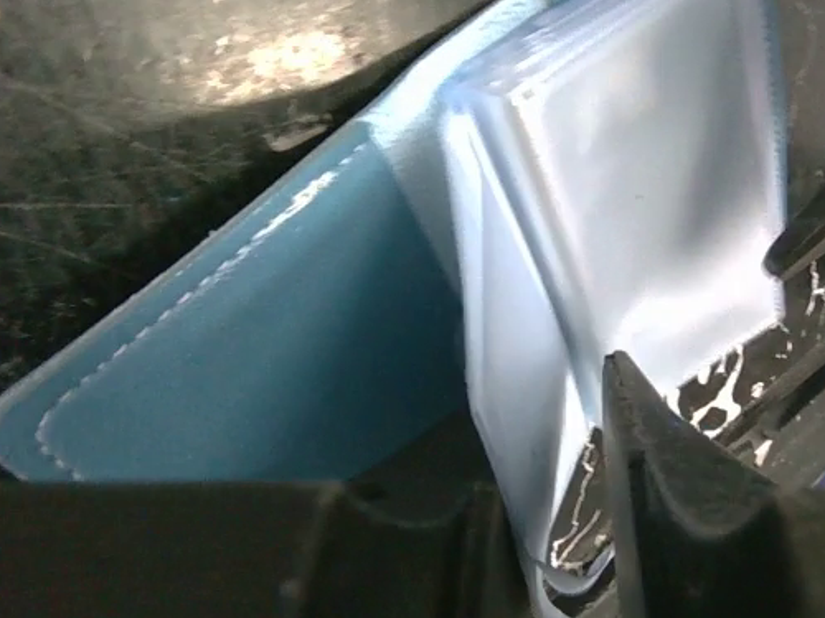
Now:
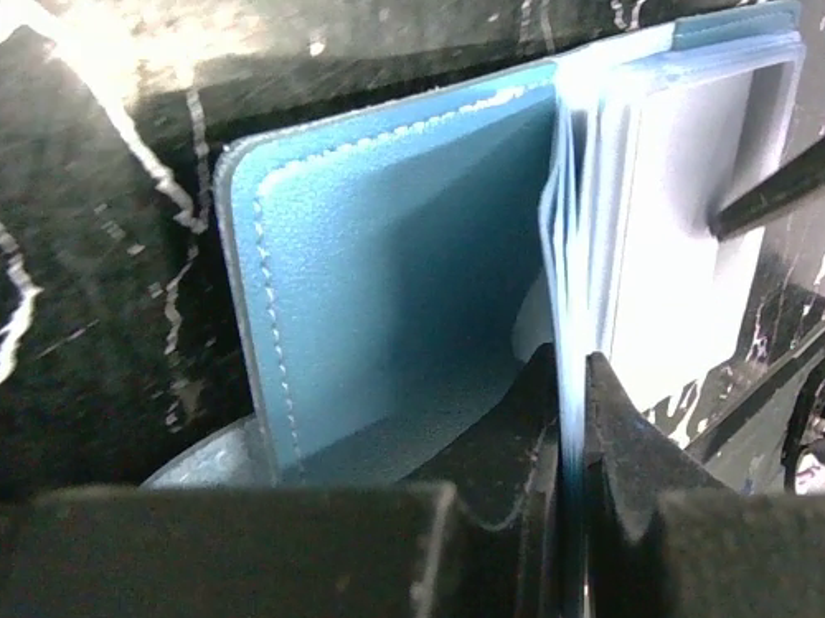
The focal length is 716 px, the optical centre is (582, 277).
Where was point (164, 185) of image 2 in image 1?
out of view
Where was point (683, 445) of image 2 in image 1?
[732, 419]
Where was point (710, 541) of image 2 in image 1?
on the gripper
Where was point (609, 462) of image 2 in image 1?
on the gripper
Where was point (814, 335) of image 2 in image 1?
out of view
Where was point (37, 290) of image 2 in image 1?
out of view
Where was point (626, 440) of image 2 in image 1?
on the gripper
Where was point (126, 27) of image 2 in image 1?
out of view
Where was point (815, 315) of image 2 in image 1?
out of view
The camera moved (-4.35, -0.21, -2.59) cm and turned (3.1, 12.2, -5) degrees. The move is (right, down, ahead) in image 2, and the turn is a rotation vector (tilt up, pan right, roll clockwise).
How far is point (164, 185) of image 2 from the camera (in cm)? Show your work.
In image 1: out of view, so can't triangulate
Depth by eye ≈ 8.1 cm
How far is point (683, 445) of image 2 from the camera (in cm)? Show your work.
In image 1: (732, 419)
Lens distortion: small
Without the rotation = (732, 419) rotated by (-3.1, -12.2, 5) degrees = (564, 463)
Disparity in x = 564 - 683 = -119 px
Pixels from centre = 564 - 582 = -18 px
Depth = (focal length · move right - pixels from centre · move ahead) / disparity = (716 · (-4.35) - (-18) · (-2.59)) / (-119) = (-3114.6 - 46.62) / (-119) = -3161.22 / (-119) = 26.6 cm
